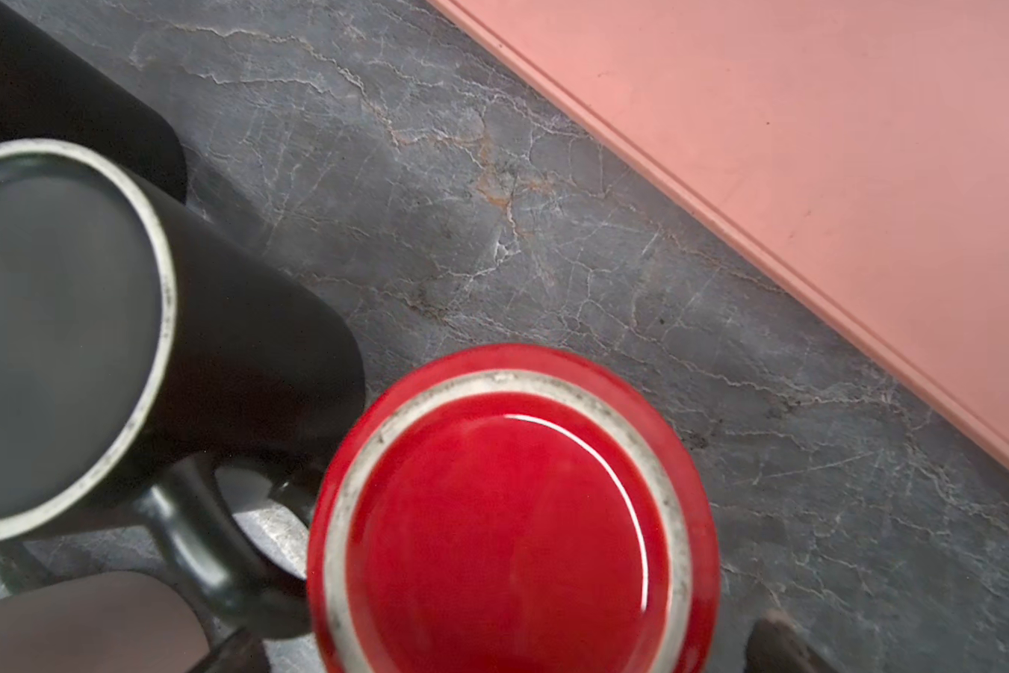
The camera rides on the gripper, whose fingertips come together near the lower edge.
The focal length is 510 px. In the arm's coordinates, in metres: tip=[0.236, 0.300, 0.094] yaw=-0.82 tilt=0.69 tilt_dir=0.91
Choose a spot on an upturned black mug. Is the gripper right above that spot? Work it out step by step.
Upturned black mug: at (1, 342)
Spot straight below the gripper: (499, 657)
Offset right in the image ≈ -0.101 m
Offset up in the image ≈ 0.057 m
Image right, in the arm's axes = (cos(yaw), sin(yaw)) = (cos(-0.82), sin(-0.82)) = (0.682, -0.731)
Image up, in the arm's axes = (-sin(yaw), cos(yaw)) = (0.731, 0.682)
Move = offset right × image right + offset up × image up = -0.101 × (0.682, -0.731) + 0.057 × (0.731, 0.682) = (-0.027, 0.113) m
Target = tip + move = (0.236, 0.300) + (-0.027, 0.113) = (0.209, 0.413) m
Length of the move = √((-0.027)² + 0.113²) = 0.116 m
Lined up (within 0.02 m)? 0.116 ≥ 0.02, so no
